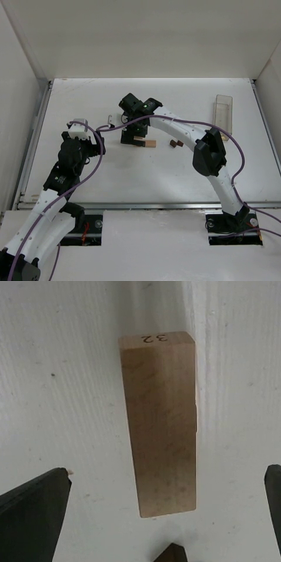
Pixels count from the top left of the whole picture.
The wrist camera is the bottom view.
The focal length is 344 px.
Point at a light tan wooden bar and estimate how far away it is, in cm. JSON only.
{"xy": [158, 428], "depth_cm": 12.4}
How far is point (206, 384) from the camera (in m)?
0.217
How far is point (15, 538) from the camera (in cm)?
10.1
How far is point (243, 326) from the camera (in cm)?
20.2
